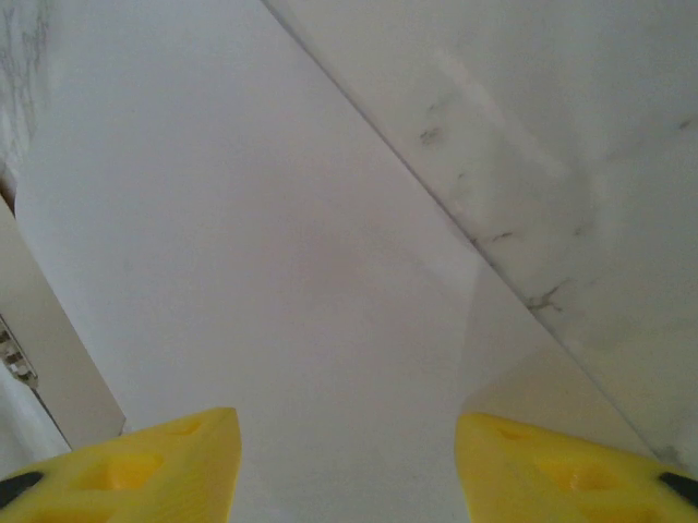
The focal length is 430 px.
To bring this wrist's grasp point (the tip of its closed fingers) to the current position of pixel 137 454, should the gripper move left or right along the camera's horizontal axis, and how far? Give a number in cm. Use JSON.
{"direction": "left", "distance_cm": 3.6}

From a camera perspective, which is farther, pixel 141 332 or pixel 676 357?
pixel 141 332

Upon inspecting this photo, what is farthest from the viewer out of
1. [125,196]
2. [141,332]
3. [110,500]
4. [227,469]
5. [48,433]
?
[48,433]

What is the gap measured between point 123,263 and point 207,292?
58 mm

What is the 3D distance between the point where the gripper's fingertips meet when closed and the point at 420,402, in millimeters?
17

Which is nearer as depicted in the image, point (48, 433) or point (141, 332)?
point (141, 332)

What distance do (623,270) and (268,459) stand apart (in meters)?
0.14

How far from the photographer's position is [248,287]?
12.4cm

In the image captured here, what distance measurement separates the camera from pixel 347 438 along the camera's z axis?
12.0 cm

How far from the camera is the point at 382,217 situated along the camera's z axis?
8.5 cm

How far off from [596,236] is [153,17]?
11.5cm

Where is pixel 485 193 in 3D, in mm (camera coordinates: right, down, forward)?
(23, -12, 71)

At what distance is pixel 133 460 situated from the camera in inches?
2.81

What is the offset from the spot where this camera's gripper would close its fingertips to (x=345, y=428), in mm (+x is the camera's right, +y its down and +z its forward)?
(-2, 9, 25)

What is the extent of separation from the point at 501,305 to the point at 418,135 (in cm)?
3.3

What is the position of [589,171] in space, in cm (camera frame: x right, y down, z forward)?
(3.4, -1.3, 6.0)

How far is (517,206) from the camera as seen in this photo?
0.07 meters

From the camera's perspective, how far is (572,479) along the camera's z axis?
0.234 ft

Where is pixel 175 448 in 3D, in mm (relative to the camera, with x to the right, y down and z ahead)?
(-29, 31, 72)

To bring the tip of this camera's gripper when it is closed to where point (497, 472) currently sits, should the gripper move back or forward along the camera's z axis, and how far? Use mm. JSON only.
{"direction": "back", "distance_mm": 21}

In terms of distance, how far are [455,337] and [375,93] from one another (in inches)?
1.90

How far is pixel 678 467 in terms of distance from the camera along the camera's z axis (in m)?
0.07

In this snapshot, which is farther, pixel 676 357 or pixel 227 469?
pixel 227 469

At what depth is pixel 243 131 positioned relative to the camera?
10.2cm

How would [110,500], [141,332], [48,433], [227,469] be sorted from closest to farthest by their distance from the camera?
1. [110,500]
2. [227,469]
3. [141,332]
4. [48,433]

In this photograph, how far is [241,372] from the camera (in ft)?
0.48

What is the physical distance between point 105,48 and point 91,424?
0.30m
